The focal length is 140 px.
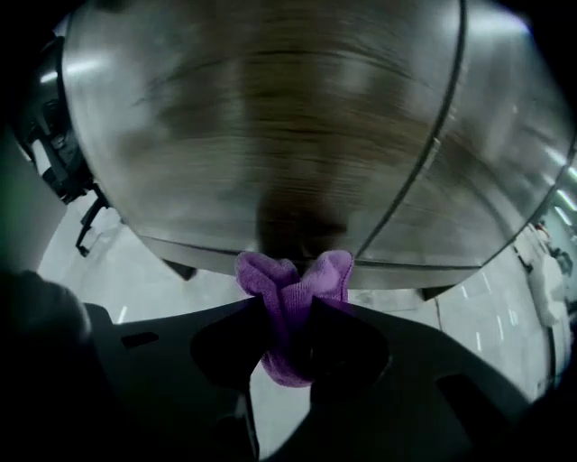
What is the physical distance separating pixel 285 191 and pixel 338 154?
4.3 centimetres

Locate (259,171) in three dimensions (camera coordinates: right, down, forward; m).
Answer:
(-0.020, -0.039, 0.085)

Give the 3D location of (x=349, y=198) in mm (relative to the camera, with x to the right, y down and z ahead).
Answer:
(44, -24, 93)

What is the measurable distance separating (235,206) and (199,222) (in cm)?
5.5

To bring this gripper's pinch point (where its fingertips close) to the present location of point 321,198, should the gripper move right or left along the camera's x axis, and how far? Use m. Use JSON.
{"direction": "right", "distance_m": 0.031}

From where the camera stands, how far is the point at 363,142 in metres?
0.06

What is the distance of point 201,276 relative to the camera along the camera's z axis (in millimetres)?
351

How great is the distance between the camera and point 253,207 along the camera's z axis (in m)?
0.11

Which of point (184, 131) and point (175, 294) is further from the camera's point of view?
point (175, 294)

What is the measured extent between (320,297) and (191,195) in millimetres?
133

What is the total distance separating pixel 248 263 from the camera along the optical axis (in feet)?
0.34

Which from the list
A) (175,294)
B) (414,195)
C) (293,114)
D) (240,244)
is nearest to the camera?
(293,114)

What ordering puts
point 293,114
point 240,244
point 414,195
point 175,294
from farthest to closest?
point 175,294 → point 240,244 → point 414,195 → point 293,114

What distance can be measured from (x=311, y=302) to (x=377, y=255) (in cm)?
10.7

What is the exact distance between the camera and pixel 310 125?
0.06 meters

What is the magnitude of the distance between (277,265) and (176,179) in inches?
4.37

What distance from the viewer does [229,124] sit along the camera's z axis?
64 mm

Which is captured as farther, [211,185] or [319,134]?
[211,185]

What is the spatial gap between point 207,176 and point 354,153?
0.10 meters

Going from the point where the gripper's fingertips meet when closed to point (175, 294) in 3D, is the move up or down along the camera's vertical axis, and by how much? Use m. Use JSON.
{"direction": "down", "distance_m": 0.137}

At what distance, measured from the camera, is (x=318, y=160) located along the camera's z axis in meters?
0.08

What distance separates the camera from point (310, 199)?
98 mm

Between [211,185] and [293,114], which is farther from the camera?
[211,185]

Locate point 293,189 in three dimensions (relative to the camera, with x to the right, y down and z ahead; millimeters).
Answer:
(3, -29, 93)

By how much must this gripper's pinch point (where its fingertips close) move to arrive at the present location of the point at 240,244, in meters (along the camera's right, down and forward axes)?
(-0.049, -0.037, 0.046)

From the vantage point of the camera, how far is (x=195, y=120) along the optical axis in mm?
60

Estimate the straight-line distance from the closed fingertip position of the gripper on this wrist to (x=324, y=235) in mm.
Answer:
66
